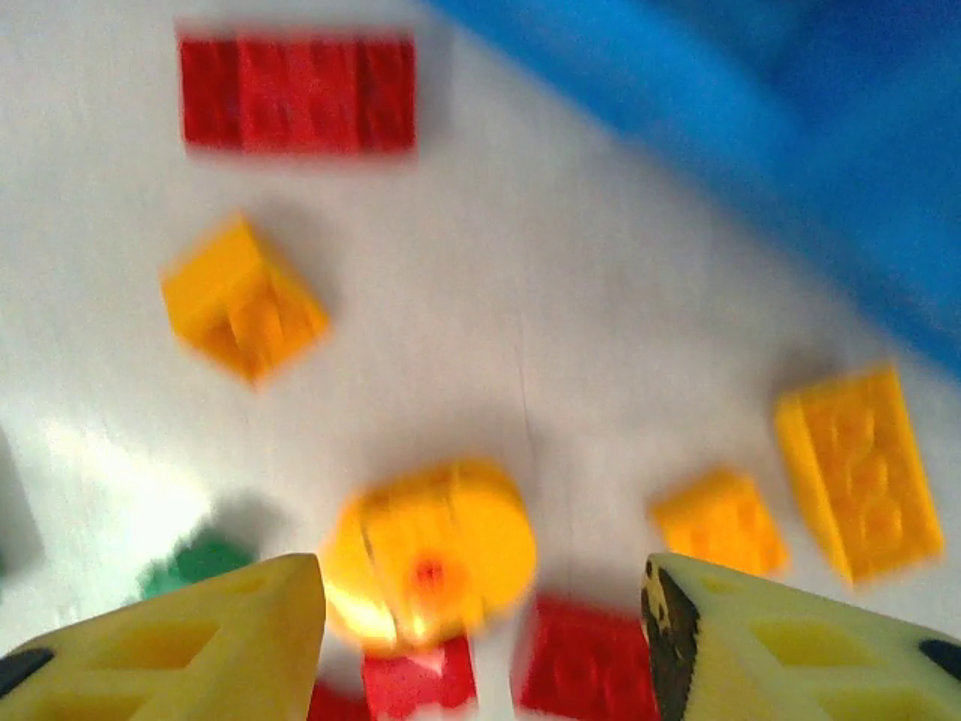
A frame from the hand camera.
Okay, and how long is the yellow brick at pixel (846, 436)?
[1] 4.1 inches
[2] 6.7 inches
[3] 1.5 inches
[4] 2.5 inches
[4] 2.5 inches
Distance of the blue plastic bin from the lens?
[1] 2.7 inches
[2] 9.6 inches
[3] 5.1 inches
[3] 5.1 inches
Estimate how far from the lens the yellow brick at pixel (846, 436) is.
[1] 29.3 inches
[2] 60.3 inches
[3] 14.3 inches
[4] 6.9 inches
[4] 6.9 inches
